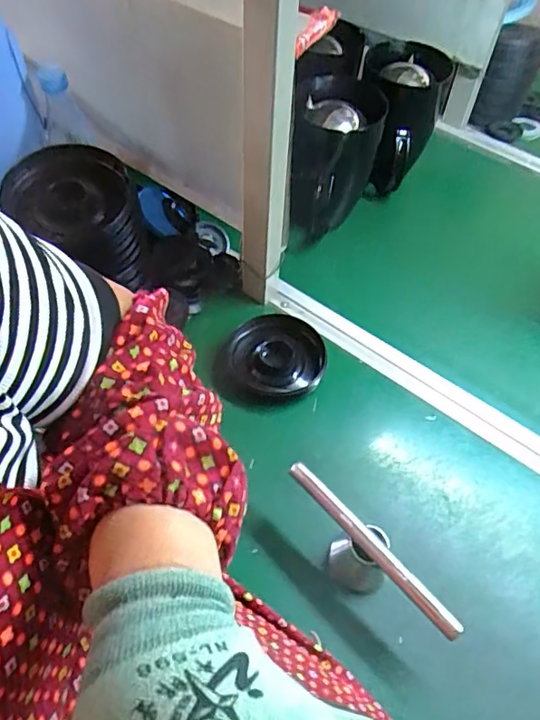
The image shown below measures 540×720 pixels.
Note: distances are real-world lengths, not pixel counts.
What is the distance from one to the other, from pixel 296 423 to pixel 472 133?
69.5 centimetres

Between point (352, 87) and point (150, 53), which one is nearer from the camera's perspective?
point (150, 53)

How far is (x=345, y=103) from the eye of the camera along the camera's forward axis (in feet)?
2.37

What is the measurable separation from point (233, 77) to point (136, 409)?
400 millimetres

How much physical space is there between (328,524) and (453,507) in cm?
14.2

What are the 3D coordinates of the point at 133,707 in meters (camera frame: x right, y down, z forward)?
(-0.047, 0.119, 0.186)

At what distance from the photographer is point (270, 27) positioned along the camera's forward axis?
0.47 metres

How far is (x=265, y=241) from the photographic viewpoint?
0.66m

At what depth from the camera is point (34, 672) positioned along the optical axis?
0.892 feet

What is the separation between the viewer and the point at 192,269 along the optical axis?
758mm

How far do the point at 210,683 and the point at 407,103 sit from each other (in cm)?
78.4

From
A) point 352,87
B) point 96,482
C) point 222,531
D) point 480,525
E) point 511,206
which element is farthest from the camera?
point 511,206

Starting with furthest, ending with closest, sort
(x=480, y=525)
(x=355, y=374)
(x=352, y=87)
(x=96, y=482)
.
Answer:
(x=352, y=87)
(x=355, y=374)
(x=480, y=525)
(x=96, y=482)

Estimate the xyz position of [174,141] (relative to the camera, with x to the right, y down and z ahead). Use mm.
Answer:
(-126, -288, 719)

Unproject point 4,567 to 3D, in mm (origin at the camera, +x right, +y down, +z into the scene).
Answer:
(-122, 95, 250)

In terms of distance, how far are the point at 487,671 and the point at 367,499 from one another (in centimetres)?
19.0

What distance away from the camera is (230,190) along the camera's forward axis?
0.70 m

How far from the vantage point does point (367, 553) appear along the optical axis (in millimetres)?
500

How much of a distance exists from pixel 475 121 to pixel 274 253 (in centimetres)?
60.6

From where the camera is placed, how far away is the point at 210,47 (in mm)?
553

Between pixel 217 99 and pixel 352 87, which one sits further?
pixel 352 87

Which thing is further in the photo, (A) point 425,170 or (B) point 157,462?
(A) point 425,170

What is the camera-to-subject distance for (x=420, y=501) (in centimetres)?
59.5
